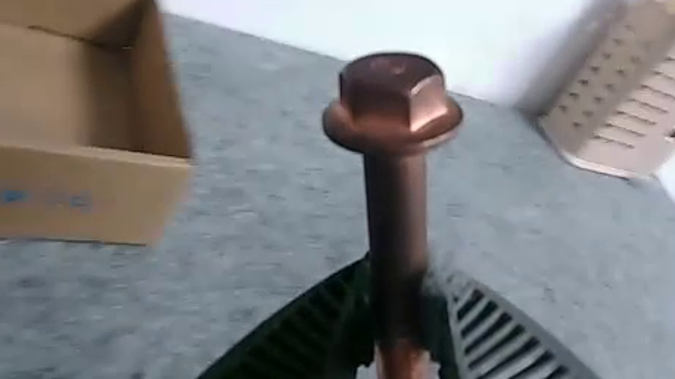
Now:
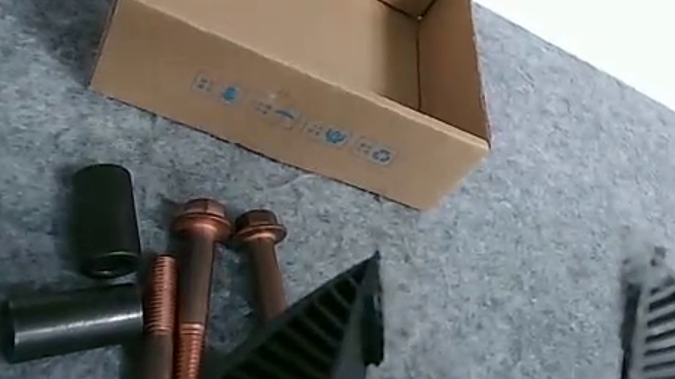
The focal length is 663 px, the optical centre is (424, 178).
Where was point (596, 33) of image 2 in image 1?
[326, 26]
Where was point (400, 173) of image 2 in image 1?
[106, 214]
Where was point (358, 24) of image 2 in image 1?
[49, 68]
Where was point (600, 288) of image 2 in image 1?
hidden
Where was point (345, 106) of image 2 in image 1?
[9, 163]
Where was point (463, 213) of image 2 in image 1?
[200, 235]
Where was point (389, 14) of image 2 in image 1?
[90, 50]
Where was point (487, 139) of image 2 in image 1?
[190, 157]
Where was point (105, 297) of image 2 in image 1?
out of view
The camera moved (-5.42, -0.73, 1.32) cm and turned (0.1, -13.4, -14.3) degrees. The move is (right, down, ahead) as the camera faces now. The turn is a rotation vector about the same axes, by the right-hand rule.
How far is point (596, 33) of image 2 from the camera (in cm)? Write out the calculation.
In image 1: (326, 26)
Lens distortion: small
With the camera's turn undone = (326, 26) rotated by (-0.1, 13.4, 14.3) degrees = (521, 27)
Shift in x = 521 - 596 = -75 px
Pixels from centre = 521 - 424 = 97 px
Depth = (focal length · move right - pixels from centre · move ahead) / shift = (663 · (-5.42) - 97 · 1.32) / (-75) = (-3593.46 - 128.04) / (-75) = -3721.5 / (-75) = 49.6 cm
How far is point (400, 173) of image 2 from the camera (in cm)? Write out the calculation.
In image 1: (106, 214)
Lens distortion: small
With the camera's turn undone = (106, 214) rotated by (-0.1, 13.4, 14.3) degrees = (280, 157)
Shift in x = 280 - 400 = -120 px
Pixels from centre = 280 - 424 = -144 px
Depth = (focal length · move right - pixels from centre · move ahead) / shift = (663 · (-5.42) - (-144) · 1.32) / (-120) = (-3593.46 - (-190.08)) / (-120) = -3403.38 / (-120) = 28.4 cm
